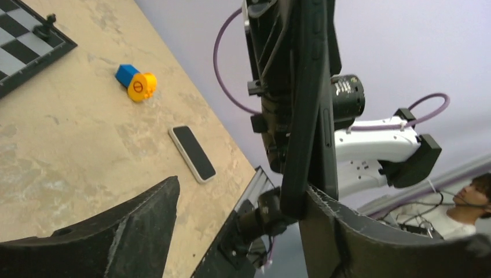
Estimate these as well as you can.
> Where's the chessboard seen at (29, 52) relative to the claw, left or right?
It's left for the chessboard.
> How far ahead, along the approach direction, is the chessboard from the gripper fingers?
Roughly 275 mm ahead of the tips.
